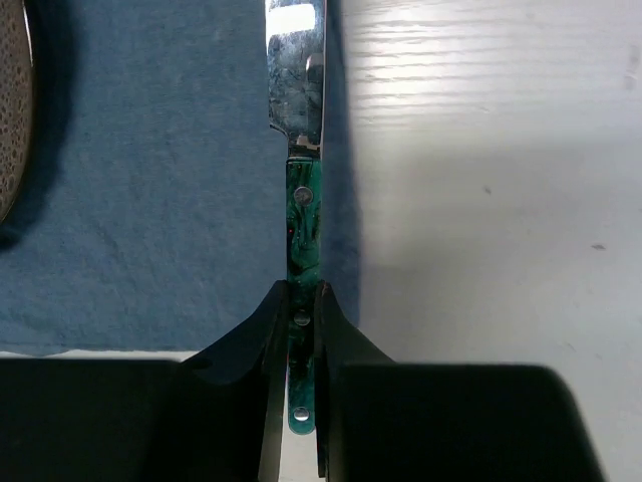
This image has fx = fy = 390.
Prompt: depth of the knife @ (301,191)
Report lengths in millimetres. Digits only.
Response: 130

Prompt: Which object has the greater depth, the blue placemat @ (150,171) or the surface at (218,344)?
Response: blue placemat @ (150,171)

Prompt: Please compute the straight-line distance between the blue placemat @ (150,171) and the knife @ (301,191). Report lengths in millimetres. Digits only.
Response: 94

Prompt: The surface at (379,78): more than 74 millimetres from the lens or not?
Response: Yes.

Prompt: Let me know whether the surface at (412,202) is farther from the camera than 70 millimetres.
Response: Yes.

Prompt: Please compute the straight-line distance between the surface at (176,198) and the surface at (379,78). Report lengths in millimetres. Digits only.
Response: 107

